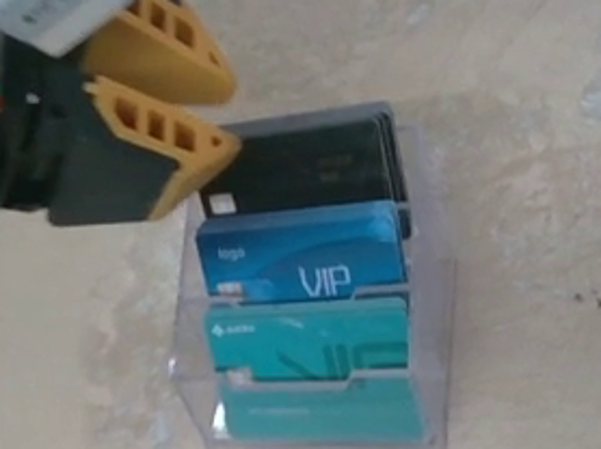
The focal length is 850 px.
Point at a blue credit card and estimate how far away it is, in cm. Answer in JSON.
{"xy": [327, 251], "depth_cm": 34.0}
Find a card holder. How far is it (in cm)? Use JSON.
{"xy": [327, 387], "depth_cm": 33.6}
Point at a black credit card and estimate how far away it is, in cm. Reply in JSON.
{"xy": [334, 156], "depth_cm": 34.3}
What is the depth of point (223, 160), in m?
0.30
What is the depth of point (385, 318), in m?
0.32
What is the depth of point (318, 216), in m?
0.34
